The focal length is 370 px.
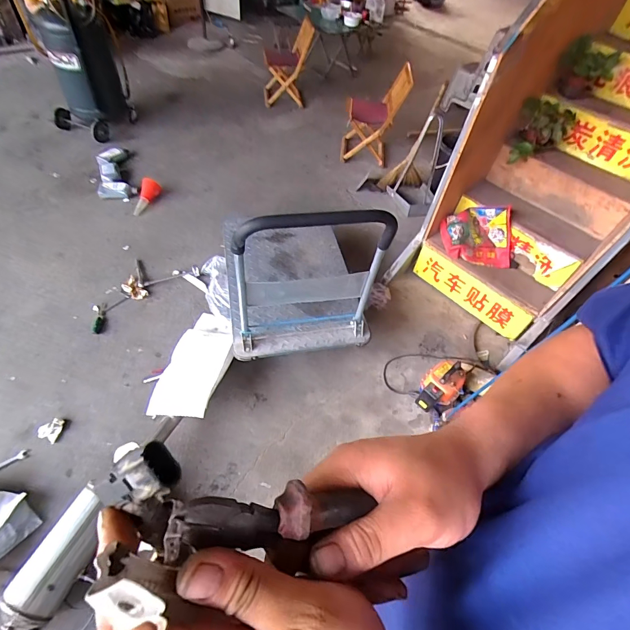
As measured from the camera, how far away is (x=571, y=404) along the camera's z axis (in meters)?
0.307

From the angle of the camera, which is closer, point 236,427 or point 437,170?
point 236,427

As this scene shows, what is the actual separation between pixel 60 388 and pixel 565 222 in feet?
7.813

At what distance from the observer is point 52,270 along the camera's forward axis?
1910 mm

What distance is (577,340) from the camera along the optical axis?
350 millimetres

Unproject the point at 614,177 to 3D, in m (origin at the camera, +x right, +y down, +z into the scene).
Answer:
(1.485, -0.683, 1.812)

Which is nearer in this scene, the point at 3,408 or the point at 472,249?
the point at 3,408

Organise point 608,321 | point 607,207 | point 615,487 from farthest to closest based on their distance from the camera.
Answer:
point 607,207 → point 608,321 → point 615,487

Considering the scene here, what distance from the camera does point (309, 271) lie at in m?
1.684

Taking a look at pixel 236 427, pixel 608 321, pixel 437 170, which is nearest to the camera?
pixel 608 321

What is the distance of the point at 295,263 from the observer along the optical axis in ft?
5.547

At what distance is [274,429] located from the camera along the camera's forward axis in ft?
4.556

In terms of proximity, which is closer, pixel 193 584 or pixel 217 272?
pixel 193 584

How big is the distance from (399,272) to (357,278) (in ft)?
2.264

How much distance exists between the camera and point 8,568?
3.632ft

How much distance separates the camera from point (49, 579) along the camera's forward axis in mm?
996

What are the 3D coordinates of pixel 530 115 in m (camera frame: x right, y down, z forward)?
(1.225, -1.133, 2.080)

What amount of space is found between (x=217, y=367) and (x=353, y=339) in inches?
21.57

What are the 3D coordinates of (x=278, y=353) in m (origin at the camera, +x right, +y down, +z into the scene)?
(-0.142, 0.153, 1.438)

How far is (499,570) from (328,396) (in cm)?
125.3

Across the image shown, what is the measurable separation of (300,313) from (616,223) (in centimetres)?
148.6

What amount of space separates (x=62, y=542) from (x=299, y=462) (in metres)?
0.736

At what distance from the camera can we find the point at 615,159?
1828 millimetres
